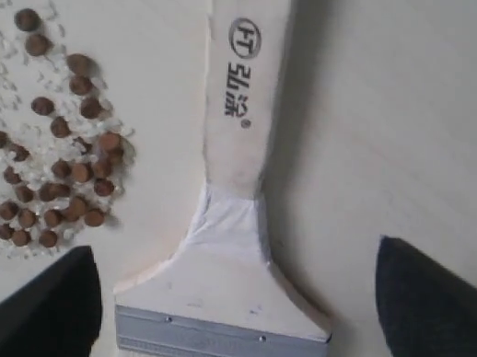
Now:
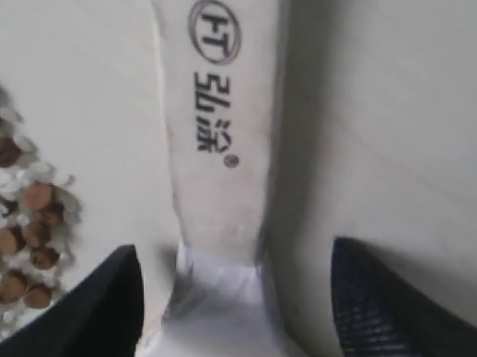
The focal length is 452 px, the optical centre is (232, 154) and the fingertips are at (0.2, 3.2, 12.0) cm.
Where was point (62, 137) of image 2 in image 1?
[131, 101]
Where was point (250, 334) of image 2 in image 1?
[245, 252]
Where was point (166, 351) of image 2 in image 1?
[183, 262]
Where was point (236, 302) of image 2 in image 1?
[237, 226]
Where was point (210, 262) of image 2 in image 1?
[223, 195]
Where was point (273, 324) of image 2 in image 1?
[262, 246]
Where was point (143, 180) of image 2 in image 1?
[182, 137]
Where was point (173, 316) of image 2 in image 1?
[192, 237]
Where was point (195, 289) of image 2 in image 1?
[210, 215]
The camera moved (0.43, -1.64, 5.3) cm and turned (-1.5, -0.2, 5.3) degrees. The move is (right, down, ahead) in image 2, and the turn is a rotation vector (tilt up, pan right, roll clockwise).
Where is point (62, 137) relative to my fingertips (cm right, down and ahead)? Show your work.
Match in image 1: (131, 101)
Lens distortion: small
With the camera's turn undone = (131, 101) rotated by (1.5, 0.2, -5.3) degrees = (127, 99)
Shift in x = 127 − 62 = 65 px
Pixels from centre = 127 − 232 = -105 px
Depth = (focal length × move right − pixels from centre × move ahead) / shift = (452 × 0.43 − (-105) × 5.3) / 65 = (194.36 − (-556.5)) / 65 = 750.86 / 65 = 11.6 cm
Right of the camera = (x − centre x) × depth / focal length = (62 − 232) × 11.6 / 452 = -4.4 cm
Down from the camera = (y − centre y) × depth / focal length = (137 − 154) × 11.6 / 452 = -0.4 cm
Offset = (right, down, depth) − fingertips = (-4.4, -0.4, 11.6) − (0.2, 3.2, 12.0) = (-4.6, -3.6, -0.4) cm
If I closed now, would that point be between the fingertips? no
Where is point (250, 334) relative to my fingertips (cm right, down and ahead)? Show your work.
Match in image 1: (245, 252)
Lens distortion: small
With the camera's turn undone = (245, 252) rotated by (1.5, 0.2, -5.3) degrees = (255, 238)
Shift in y = 238 − 334 = -96 px
Pixels from centre = 238 − 154 = 84 px
Depth = (focal length × move down − pixels from centre × move ahead) / shift = (452 × (-1.64) − 84 × 5.3) / (-96) = (-741.28 − 445.2) / (-96) = -1186.48 / (-96) = 12.4 cm
Right of the camera = (x − centre x) × depth / focal length = (250 − 232) × 12.4 / 452 = 0.5 cm
Down from the camera = (y − centre y) × depth / focal length = (334 − 154) × 12.4 / 452 = 4.9 cm
Offset = (right, down, depth) − fingertips = (0.5, 4.9, 12.4) − (0.2, 3.2, 12.0) = (0.3, 1.7, 0.4) cm
If I closed now, would that point be between the fingertips? maybe
